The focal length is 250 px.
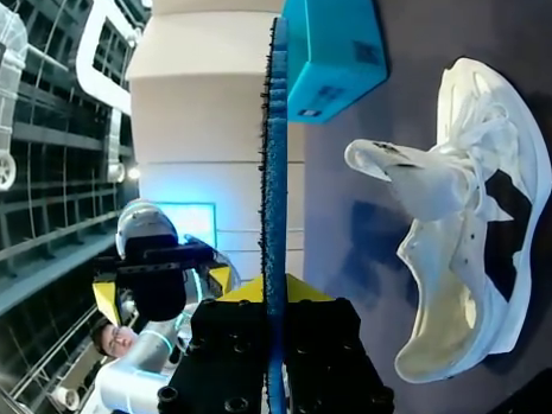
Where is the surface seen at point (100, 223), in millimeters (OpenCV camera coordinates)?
(-4547, 539, 5345)

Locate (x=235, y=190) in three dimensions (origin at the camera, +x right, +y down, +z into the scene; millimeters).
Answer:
(-322, -131, 1981)

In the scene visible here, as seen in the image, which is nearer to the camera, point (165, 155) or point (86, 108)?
point (165, 155)

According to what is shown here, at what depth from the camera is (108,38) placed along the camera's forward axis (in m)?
3.73

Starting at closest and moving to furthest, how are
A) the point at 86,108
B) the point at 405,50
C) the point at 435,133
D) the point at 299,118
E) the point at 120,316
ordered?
the point at 120,316 < the point at 435,133 < the point at 405,50 < the point at 299,118 < the point at 86,108

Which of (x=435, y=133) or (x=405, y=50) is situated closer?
(x=435, y=133)

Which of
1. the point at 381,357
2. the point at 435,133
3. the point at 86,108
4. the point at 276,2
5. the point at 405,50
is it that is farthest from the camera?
the point at 86,108

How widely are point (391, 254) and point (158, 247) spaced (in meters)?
0.35

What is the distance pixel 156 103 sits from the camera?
156.3 cm

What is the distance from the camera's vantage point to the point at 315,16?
31.8 cm

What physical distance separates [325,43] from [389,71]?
0.389ft

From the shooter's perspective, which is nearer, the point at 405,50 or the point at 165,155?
the point at 405,50

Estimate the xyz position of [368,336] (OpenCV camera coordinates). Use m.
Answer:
(0.185, 0.266, 0.436)

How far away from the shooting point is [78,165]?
4.40 m

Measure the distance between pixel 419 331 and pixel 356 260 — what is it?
34.1cm

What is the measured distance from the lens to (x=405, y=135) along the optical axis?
1.079ft

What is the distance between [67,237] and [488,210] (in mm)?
6307

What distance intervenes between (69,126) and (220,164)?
14.725ft

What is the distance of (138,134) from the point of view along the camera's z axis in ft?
5.54

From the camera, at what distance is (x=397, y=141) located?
353 mm

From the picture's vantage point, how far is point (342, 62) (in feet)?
1.09

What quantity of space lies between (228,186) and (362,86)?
1.66 meters

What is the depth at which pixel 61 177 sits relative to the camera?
12.480 ft
